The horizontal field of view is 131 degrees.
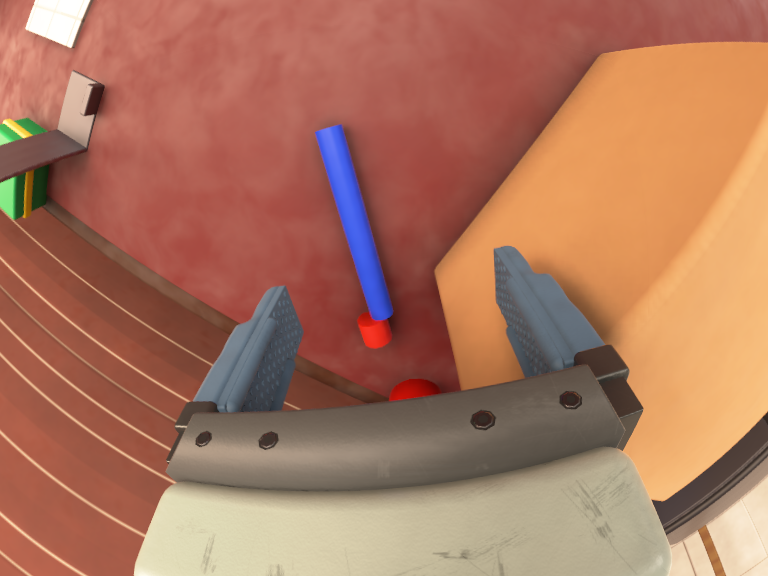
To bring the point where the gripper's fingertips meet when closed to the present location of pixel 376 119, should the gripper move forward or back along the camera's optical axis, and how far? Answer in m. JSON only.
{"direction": "forward", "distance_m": 0.067}

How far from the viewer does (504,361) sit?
0.469 ft

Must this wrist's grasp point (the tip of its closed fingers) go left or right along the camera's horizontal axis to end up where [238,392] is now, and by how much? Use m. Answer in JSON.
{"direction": "left", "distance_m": 0.049}

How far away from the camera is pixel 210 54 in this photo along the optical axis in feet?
0.62

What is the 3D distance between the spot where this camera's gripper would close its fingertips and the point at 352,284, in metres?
0.14

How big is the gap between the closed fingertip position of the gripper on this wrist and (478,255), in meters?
0.09

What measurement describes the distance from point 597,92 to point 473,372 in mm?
198

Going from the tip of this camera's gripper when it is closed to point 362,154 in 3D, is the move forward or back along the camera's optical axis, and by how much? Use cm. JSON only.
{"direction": "forward", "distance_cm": 8.0}

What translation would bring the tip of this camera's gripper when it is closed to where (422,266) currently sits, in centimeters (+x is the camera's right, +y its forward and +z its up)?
(2.8, 12.4, 2.0)

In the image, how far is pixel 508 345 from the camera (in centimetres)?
14.6

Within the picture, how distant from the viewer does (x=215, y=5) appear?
0.556 ft

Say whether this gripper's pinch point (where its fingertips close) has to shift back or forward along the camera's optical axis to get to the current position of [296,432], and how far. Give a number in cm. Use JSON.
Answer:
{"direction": "back", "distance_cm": 9.0}

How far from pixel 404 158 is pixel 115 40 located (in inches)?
11.35

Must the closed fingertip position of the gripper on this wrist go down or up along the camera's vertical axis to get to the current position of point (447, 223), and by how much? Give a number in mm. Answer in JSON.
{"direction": "up", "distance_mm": 53}

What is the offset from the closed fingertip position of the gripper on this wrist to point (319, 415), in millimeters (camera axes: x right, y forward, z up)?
(-17, -87, -25)

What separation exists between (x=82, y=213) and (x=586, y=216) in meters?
0.43

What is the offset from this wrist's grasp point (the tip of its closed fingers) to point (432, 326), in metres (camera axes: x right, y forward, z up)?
(0.041, 0.154, -0.033)

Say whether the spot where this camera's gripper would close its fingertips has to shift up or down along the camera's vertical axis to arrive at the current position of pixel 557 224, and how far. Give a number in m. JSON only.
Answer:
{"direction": "up", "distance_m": 0.035}

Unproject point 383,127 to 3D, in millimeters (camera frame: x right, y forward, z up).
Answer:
(0, 223, 115)

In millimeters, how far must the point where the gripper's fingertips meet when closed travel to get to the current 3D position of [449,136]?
141
